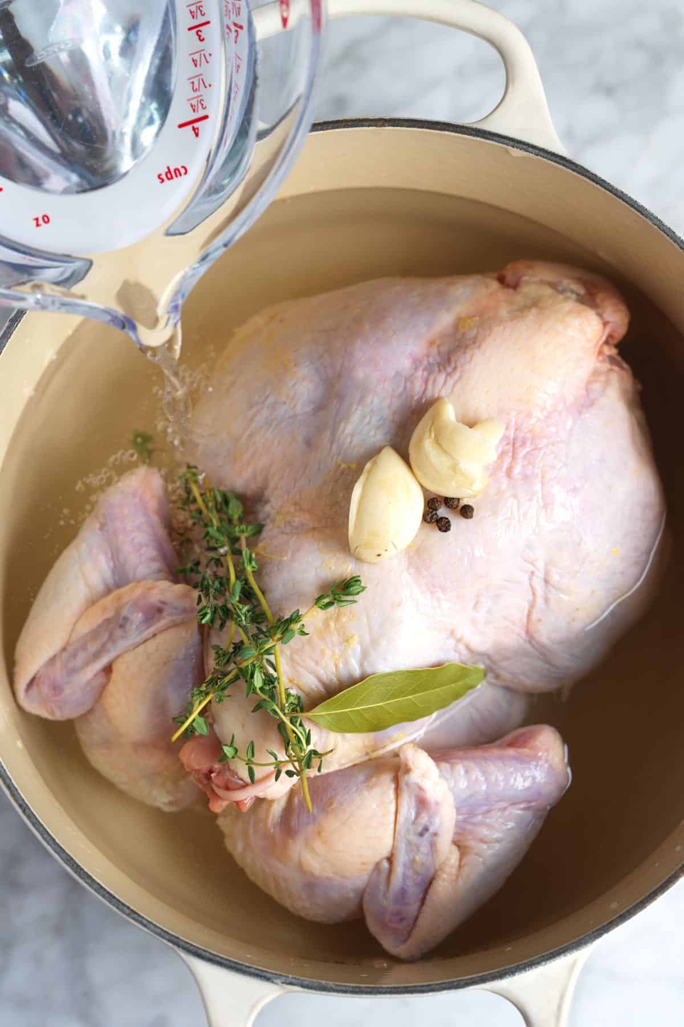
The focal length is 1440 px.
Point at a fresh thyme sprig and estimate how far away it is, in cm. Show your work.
Location: (250, 626)
Edges: (192, 466), (309, 808)
Apparent span = √((309 - 192)² + (808 - 466)²) = 361 px
Physical span ≈ 11.3 cm
Depth = focal length × physical span / apparent span = 1440 × 11.3 / 361 = 45.1 cm
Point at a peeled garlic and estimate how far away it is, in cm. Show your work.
Location: (383, 508)
Edges: (373, 563), (395, 452)
Apparent span = √((395 - 373)² + (563 - 452)²) = 113 px
Physical span ≈ 3.5 cm
Depth = focal length × physical span / apparent span = 1440 × 3.5 / 113 = 44.6 cm
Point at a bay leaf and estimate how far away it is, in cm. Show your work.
Location: (396, 698)
Edges: (308, 719), (482, 674)
Apparent span = √((482 - 308)² + (719 - 674)²) = 180 px
Physical span ≈ 5.6 cm
Depth = focal length × physical span / apparent span = 1440 × 5.6 / 180 = 44.8 cm
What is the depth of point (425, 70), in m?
0.548
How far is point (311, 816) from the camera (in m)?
0.463
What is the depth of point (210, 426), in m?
0.502
